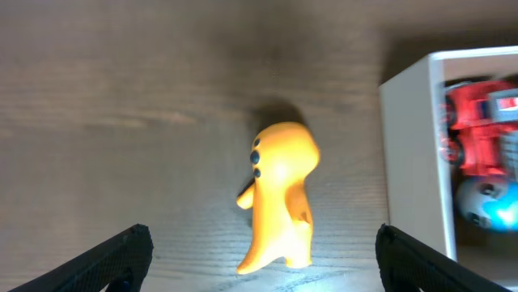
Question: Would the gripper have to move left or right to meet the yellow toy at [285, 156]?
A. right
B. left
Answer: A.

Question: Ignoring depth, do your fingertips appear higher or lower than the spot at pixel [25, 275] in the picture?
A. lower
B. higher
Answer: B.

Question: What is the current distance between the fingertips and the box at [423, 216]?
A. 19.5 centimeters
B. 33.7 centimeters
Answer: A.

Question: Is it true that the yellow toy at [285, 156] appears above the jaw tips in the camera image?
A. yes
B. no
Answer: A.

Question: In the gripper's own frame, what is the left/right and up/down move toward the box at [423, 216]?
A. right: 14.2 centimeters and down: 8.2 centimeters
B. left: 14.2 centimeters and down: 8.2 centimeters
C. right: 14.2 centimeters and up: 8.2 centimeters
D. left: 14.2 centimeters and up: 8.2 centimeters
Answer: A.

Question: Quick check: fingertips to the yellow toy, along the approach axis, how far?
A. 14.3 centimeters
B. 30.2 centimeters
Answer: A.

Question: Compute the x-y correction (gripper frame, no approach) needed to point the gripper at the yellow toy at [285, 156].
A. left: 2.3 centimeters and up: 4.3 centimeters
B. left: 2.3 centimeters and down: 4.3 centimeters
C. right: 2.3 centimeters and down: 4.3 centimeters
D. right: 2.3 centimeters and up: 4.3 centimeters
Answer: C.

